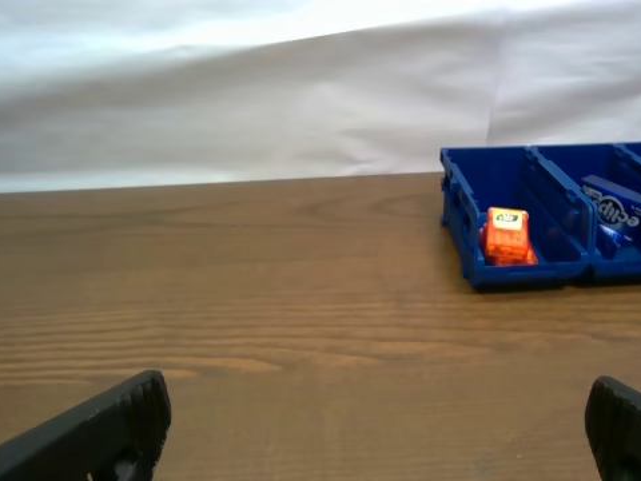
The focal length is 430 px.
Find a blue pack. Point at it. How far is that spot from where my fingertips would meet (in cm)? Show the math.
Where the fingertips would meet: pixel (369, 401), depth: about 9.6 cm
Blue pack: pixel (625, 207), depth: about 41.7 cm
Ahead = object depth - fingertip depth = 41.7 - 9.6 = 32.1 cm
Right of the fingertips: about 24.9 cm
Down from the fingertips: about -6.9 cm
Straight-line distance = sqrt(ahead^2 + right^2 + down^2) = sqrt(32.1^2 + 24.9^2 + (-6.9)^2) = 41.2 cm
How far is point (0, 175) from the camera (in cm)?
58.7
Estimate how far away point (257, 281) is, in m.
0.413
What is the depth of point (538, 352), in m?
0.329
